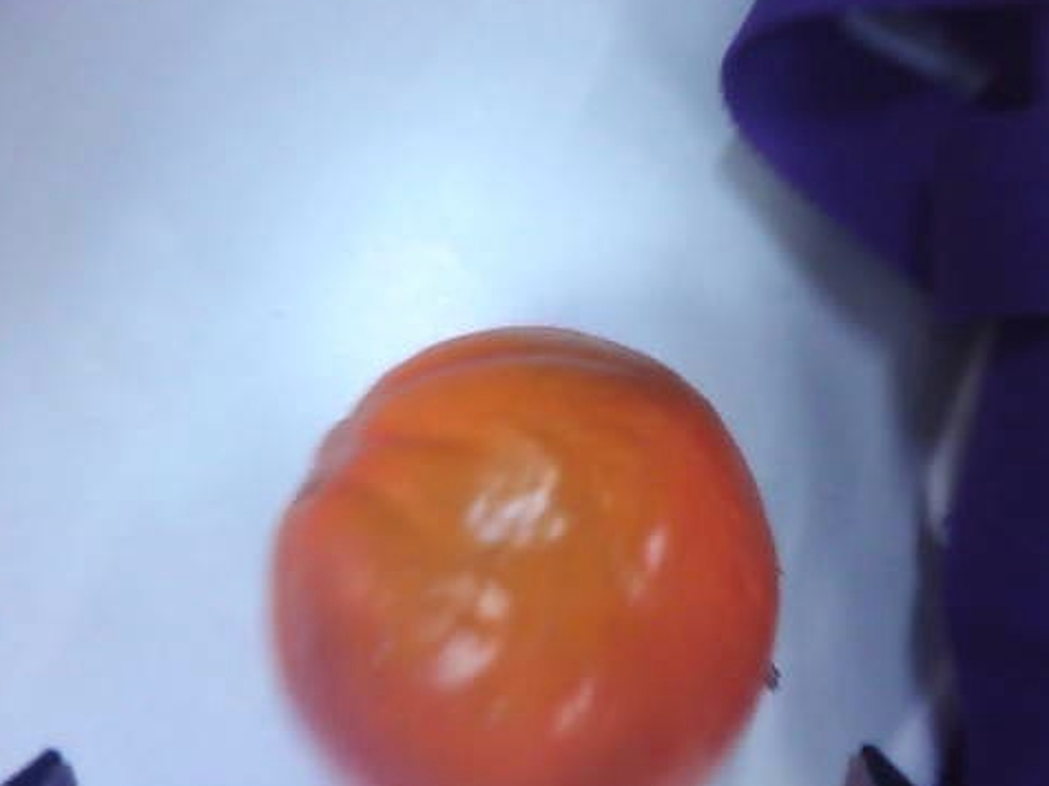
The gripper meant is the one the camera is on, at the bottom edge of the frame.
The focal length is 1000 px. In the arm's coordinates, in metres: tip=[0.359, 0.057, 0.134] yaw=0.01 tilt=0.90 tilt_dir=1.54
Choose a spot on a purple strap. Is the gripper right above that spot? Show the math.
Purple strap: at (1030, 286)
Spot straight below the gripper: (475, 756)
Error right in the image ≈ 0.089 m
Error up in the image ≈ 0.075 m
Image right, in the arm's axes = (cos(yaw), sin(yaw)) = (cos(0.01), sin(0.01)) = (1.000, 0.010)
Image up, in the arm's axes = (-sin(yaw), cos(yaw)) = (-0.010, 1.000)
Move = error right * image right + error up * image up = 0.089 * (1.000, 0.010) + 0.075 * (-0.010, 1.000) = (0.088, 0.076) m
New position = tip + move = (0.359, 0.057) + (0.088, 0.076) = (0.447, 0.133) m
Length of the move = sqrt(0.088^2 + 0.076^2) = 0.116 m
Lined up (within 0.02 m)? 0.116 >= 0.02, so no
